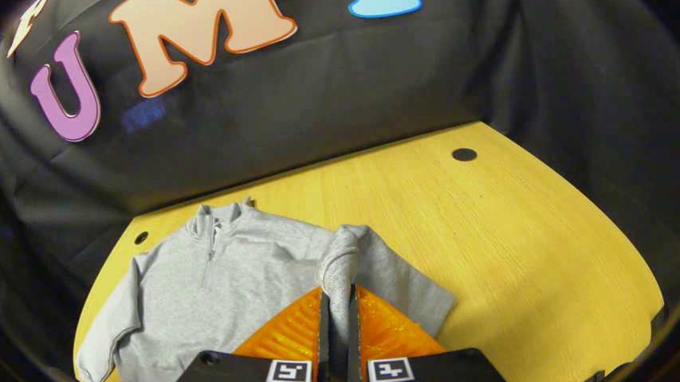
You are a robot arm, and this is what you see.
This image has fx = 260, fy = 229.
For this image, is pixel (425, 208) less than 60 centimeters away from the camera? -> yes
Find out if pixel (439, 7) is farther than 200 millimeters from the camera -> yes
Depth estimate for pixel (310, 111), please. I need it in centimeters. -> 53 centimeters
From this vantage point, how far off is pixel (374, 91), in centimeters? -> 52 centimeters
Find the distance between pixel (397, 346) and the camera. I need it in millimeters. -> 81 millimeters
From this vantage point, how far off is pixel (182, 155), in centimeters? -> 54 centimeters
